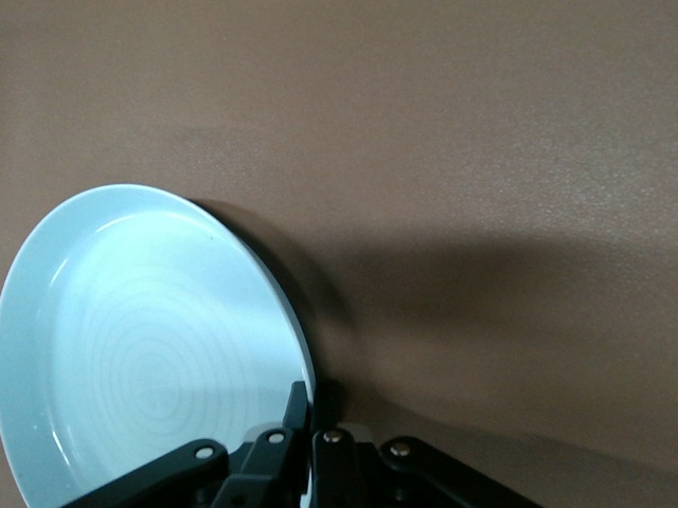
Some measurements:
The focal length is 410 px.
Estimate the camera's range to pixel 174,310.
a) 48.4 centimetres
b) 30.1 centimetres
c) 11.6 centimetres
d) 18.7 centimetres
d)
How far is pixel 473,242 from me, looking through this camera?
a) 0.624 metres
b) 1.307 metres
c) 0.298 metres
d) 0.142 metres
d)
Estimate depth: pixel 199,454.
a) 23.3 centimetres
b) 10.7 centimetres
b)
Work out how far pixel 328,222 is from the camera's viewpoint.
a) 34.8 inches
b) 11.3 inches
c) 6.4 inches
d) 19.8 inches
c)
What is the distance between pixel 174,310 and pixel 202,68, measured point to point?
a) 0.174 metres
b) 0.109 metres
b)
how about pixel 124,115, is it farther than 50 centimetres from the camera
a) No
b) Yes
a)
